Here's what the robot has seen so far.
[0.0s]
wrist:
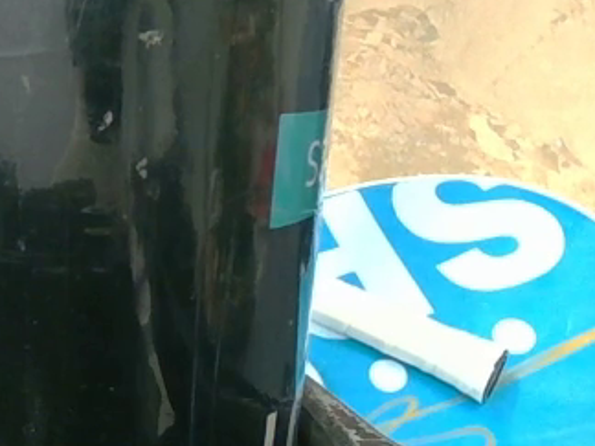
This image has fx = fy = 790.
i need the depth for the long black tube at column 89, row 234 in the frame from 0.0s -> roughly 7.9 cm
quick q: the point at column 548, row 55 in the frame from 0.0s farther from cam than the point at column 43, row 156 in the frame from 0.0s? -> yep
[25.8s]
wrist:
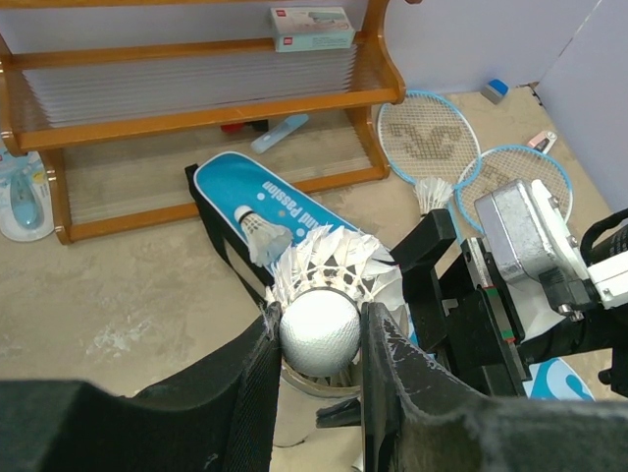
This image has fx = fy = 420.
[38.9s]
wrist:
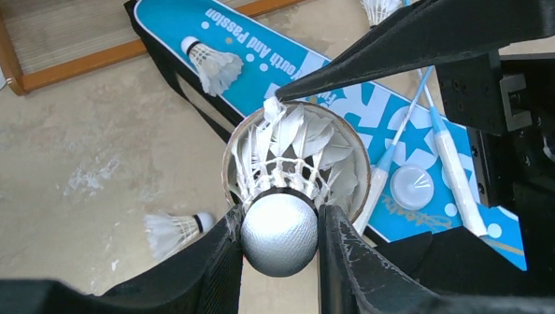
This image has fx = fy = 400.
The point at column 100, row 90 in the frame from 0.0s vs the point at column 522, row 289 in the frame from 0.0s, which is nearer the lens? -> the point at column 100, row 90 in the frame from 0.0s
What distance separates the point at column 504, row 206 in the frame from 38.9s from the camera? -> roughly 18.8 cm
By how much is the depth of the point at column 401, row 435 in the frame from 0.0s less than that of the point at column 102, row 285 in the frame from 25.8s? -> 17.9 cm
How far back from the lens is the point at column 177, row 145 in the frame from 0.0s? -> roughly 8.0 cm
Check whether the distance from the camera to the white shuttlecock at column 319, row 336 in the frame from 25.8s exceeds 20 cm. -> nope
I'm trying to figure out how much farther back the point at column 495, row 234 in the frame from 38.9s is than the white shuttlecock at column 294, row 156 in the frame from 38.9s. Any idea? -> roughly 40.2 cm
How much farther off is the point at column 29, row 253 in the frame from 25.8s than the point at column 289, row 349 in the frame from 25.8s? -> roughly 46.6 cm
